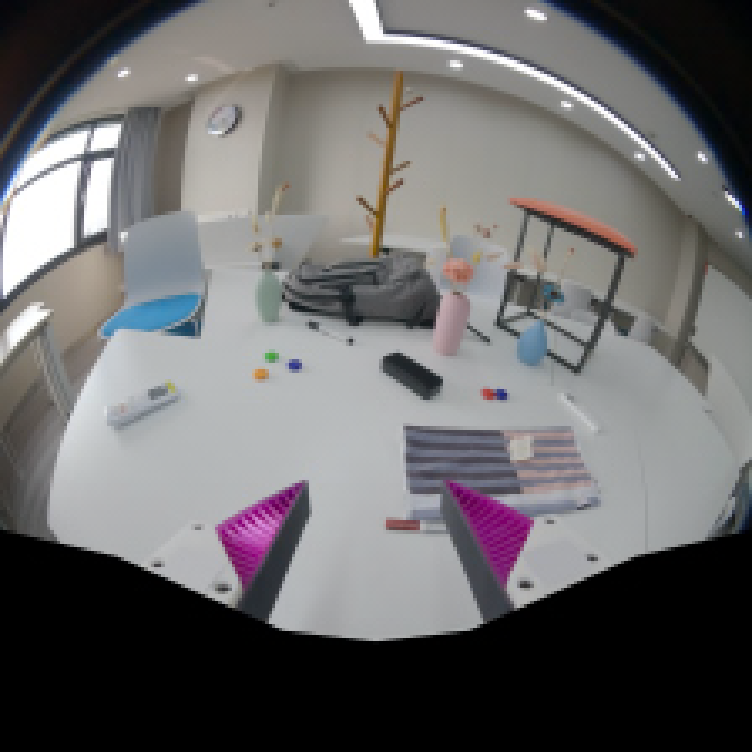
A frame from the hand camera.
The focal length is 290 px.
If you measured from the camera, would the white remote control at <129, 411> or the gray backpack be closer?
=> the white remote control
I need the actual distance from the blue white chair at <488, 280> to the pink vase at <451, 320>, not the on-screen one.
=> about 48.4 inches
